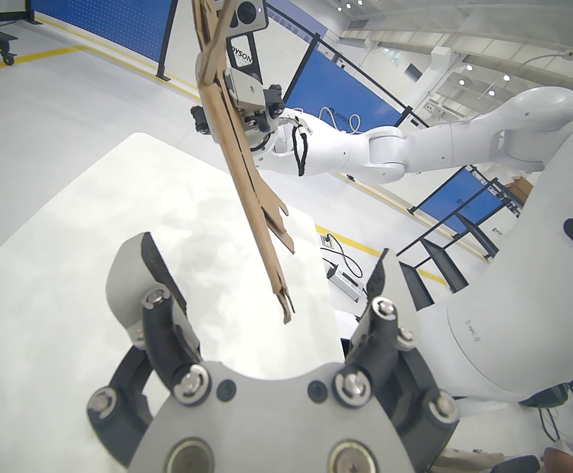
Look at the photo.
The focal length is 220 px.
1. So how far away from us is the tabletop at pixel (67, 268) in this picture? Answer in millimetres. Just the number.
286
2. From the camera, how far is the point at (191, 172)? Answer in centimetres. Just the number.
57.1
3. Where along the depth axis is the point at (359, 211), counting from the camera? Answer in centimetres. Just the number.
269.6
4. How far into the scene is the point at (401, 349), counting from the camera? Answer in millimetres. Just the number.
76
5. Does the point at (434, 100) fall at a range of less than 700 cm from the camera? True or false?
True
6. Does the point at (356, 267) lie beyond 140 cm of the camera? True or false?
True
